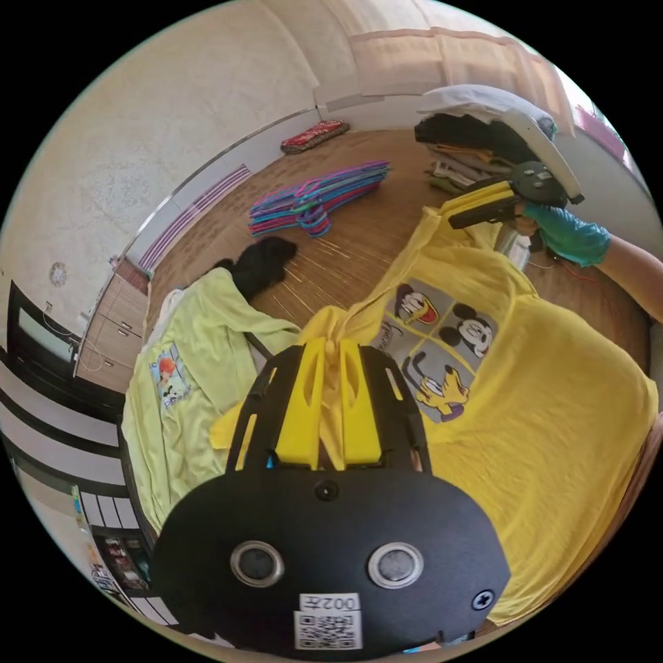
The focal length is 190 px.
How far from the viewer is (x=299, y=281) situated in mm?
449

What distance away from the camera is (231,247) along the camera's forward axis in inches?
27.95

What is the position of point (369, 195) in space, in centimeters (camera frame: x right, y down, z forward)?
(11.6, -46.8, 54.5)

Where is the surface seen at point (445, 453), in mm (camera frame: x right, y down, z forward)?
(151, 160, 213)

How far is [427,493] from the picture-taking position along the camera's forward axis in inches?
1.69

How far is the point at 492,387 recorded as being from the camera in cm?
22.3

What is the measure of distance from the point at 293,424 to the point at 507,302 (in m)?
0.375

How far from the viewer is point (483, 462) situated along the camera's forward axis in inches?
7.21

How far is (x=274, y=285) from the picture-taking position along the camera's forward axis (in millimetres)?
476

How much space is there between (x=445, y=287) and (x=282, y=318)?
331mm

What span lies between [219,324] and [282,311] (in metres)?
0.148

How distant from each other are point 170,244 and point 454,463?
2.285 meters

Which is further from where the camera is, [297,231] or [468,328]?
[297,231]

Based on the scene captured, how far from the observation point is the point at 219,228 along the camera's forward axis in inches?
36.97

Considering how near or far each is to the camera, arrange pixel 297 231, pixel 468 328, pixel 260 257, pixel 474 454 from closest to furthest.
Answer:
pixel 474 454
pixel 468 328
pixel 260 257
pixel 297 231

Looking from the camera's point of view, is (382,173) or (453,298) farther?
(382,173)

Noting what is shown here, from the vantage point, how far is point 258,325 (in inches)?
13.26

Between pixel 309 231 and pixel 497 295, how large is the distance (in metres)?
0.476

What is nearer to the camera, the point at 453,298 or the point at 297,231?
the point at 453,298

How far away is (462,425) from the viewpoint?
21.9 centimetres

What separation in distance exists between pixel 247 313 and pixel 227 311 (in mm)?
49

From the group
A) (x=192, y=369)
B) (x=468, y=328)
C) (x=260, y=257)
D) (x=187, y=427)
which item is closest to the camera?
(x=468, y=328)

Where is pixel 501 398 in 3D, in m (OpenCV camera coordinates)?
(0.240, 0.090, 0.211)
